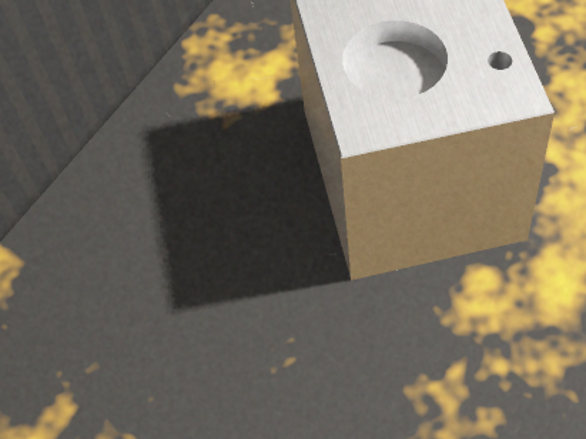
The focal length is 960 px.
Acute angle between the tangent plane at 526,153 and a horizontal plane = 90 degrees
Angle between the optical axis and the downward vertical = 34 degrees
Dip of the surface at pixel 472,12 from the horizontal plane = 0 degrees
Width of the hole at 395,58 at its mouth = 0.031 m
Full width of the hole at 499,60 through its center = 0.007 m
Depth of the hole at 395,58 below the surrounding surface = 0.009 m
